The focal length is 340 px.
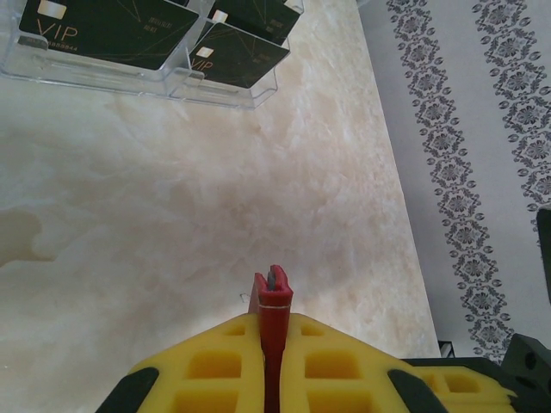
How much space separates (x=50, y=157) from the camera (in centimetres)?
17.5

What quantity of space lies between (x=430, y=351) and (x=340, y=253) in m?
0.302

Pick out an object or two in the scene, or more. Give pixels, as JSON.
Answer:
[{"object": "pale clear tray", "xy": [224, 93]}]

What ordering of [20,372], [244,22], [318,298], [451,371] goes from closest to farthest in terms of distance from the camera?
[451,371] → [20,372] → [244,22] → [318,298]

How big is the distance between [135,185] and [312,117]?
0.844 feet

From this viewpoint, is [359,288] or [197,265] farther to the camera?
[359,288]

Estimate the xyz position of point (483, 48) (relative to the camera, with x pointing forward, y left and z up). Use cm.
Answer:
(58.1, -37.1, 27.9)

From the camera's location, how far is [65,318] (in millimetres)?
165

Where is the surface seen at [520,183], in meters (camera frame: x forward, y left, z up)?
(0.555, -0.415, 0.043)

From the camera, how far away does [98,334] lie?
0.572 ft

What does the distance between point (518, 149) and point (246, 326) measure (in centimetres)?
64.3

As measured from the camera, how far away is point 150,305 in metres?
0.200

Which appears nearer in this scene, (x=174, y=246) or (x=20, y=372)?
(x=20, y=372)

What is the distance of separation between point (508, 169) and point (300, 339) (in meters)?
0.636

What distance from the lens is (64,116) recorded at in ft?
0.606

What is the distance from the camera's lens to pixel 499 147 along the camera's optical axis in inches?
22.48

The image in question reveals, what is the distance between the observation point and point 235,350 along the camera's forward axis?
0.071 metres

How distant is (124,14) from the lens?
0.182 m
